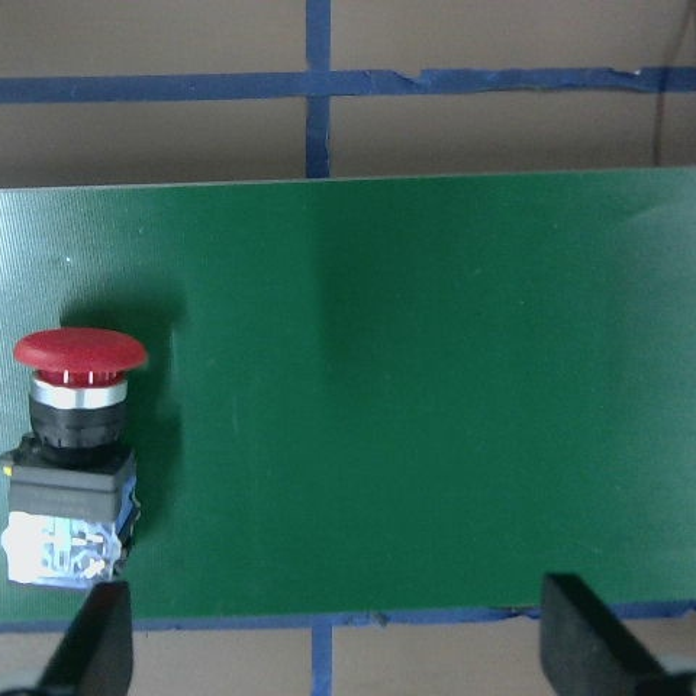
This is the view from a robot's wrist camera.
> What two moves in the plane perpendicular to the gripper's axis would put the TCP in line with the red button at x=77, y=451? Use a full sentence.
Centering the claw on the red button at x=77, y=451 means moving it 7.6 cm to the left and 1.9 cm up.
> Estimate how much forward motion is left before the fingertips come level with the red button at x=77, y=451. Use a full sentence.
Measured along the approach axis, the fingertips are short of the red button at x=77, y=451 by 5.3 cm.
